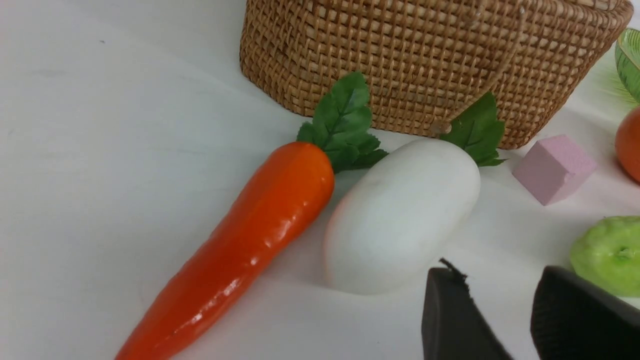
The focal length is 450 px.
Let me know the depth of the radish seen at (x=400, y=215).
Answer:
0.216 m
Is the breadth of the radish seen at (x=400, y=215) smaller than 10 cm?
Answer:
yes
